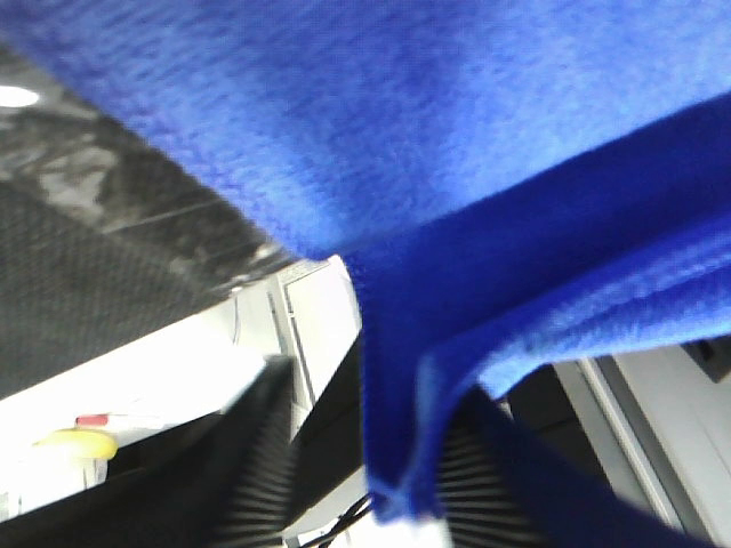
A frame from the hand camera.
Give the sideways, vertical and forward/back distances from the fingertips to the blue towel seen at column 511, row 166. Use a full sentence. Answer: For the jaws to reach the blue towel seen at column 511, row 166, they need to travel 3 cm to the right, 5 cm up and 0 cm back.
